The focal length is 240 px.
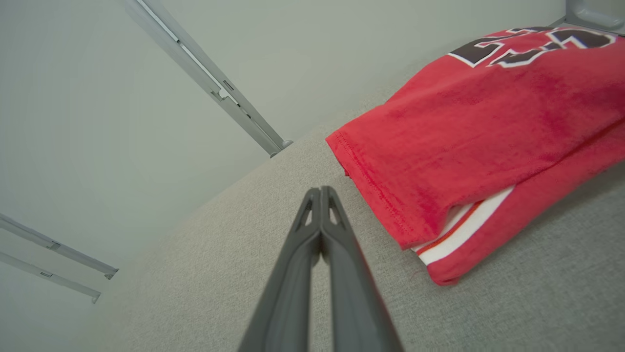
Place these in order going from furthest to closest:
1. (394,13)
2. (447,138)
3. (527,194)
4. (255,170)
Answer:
(394,13) > (255,170) > (447,138) > (527,194)

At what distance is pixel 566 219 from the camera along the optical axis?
0.484 ft

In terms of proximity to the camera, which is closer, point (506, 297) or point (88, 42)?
point (506, 297)

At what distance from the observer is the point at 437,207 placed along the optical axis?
16.7 cm

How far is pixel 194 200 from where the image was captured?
921 mm

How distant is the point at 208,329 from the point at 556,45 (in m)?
0.420

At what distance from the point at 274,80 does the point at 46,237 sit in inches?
45.39

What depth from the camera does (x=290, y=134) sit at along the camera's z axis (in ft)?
2.678

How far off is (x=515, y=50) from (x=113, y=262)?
1.504 m

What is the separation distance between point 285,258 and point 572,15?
1077mm

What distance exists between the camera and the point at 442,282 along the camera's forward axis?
162mm

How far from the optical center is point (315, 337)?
199 millimetres

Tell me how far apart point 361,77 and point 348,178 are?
20.83 inches

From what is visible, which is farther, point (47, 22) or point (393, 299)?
point (47, 22)

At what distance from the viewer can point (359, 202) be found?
263 millimetres

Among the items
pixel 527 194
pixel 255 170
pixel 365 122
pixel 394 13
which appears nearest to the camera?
pixel 527 194

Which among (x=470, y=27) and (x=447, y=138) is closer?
(x=447, y=138)

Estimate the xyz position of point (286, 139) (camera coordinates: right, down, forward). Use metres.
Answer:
(-0.084, -0.118, 0.826)

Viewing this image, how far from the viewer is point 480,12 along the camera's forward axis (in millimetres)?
639

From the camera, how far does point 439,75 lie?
0.214m

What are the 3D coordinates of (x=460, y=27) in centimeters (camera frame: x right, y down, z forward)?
(42.1, -41.0, 65.9)

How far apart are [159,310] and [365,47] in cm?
75.2

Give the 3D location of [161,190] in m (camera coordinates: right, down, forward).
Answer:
(-0.549, 0.063, 0.879)
